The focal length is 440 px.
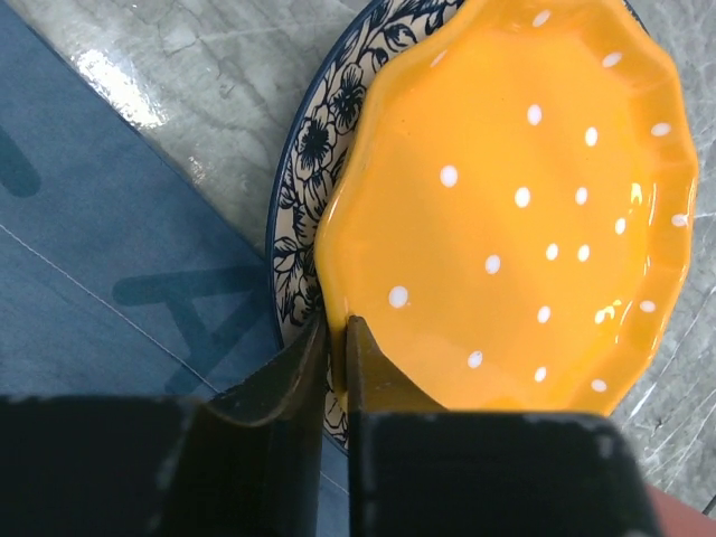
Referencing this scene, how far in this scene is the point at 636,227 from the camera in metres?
0.22

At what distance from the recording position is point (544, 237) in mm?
193

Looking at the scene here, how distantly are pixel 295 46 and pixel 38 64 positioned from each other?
8.1 cm

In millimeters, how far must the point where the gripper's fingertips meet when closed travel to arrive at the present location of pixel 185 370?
63

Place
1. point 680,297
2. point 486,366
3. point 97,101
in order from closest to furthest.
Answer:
point 97,101
point 486,366
point 680,297

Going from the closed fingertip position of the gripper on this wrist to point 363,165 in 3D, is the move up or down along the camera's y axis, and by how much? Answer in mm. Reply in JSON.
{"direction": "up", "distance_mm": 51}

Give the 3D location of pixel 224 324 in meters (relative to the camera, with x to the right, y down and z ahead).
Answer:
(-0.051, 0.021, 0.168)

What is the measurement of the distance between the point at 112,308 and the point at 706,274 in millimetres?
375

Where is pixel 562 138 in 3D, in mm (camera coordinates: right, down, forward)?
(89, -57, 187)

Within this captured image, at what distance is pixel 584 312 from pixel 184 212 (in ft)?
0.62

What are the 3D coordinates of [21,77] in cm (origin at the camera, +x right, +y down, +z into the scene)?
(-9.8, -5.7, 12.7)

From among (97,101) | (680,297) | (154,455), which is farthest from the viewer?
(680,297)

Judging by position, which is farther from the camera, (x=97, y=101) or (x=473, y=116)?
(x=473, y=116)

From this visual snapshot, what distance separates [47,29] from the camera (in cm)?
12.9

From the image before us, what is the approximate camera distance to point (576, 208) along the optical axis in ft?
0.65

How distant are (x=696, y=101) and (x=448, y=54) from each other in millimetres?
212

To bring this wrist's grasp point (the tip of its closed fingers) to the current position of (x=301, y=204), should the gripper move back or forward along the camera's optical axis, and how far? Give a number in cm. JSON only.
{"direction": "back", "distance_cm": 1.8}

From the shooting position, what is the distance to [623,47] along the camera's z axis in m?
0.18

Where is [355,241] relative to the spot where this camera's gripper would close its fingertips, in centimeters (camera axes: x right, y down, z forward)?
(0.5, -2.8, 0.1)

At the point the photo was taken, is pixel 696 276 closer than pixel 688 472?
Yes

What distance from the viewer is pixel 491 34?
16.1 cm

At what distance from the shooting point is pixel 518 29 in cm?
16.5

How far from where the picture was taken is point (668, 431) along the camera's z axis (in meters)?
0.34

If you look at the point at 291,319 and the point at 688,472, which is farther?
the point at 688,472

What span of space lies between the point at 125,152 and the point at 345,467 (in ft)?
0.52

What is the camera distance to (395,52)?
0.459 ft

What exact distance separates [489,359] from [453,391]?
2.2cm
